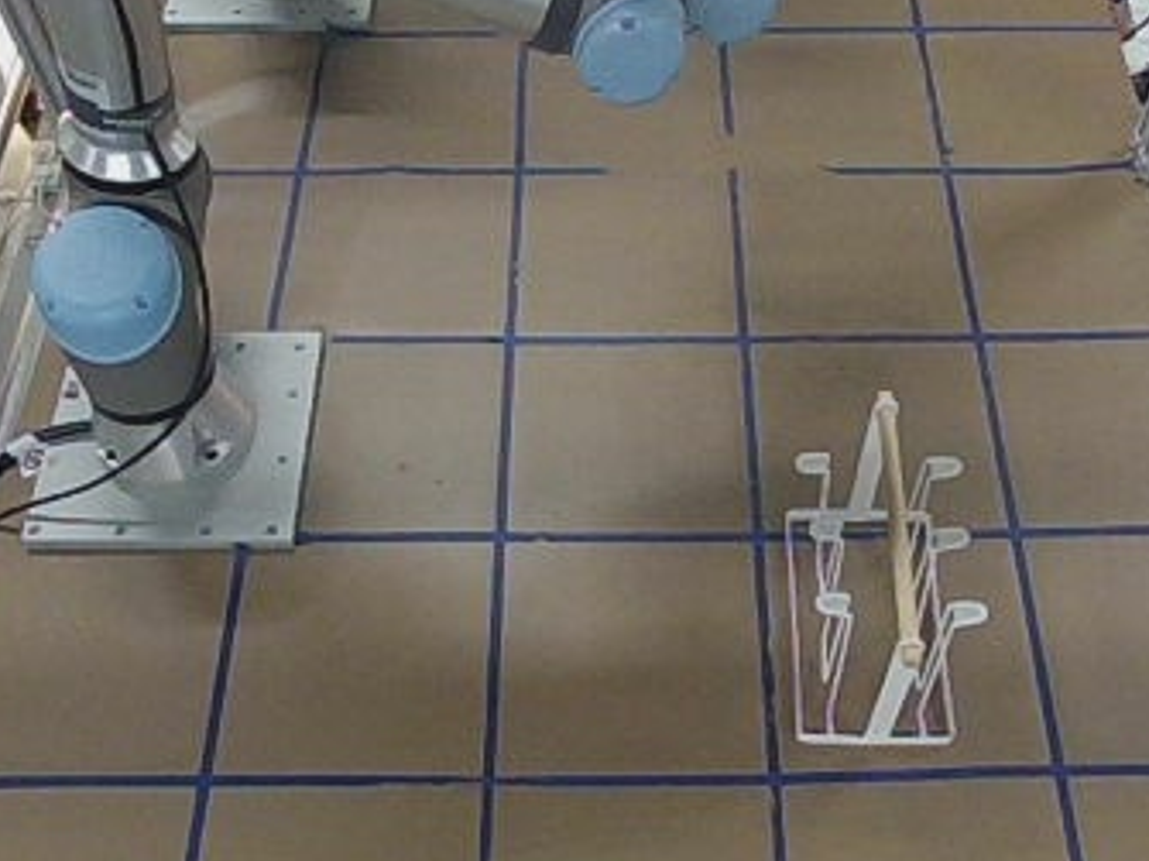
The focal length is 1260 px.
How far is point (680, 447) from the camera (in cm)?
123.0
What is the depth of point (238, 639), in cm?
113.2
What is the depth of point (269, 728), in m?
1.087
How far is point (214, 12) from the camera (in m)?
1.546
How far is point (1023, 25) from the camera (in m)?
1.544
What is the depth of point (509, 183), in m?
1.405
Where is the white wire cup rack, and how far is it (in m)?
(872, 622), 1.132 m
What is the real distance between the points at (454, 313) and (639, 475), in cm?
28.2
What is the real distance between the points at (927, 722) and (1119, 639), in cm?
19.7
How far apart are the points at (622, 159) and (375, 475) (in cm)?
49.6
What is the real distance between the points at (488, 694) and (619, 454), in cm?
28.1
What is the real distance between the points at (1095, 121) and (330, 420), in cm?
93.6
